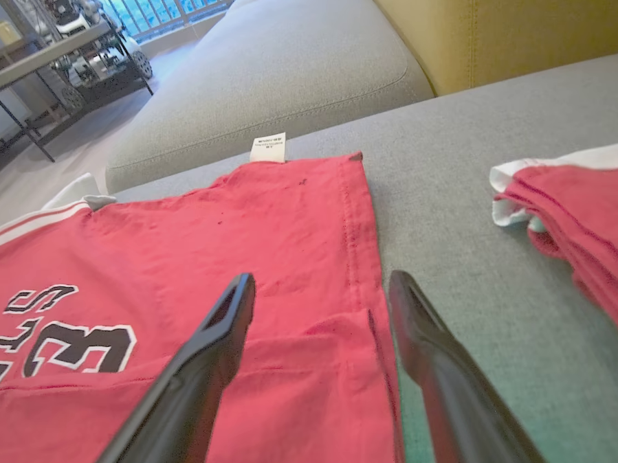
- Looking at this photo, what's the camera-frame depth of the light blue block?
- There isn't a light blue block in this view.
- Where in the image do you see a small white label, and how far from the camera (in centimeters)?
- <267, 147>, 26.3 centimeters
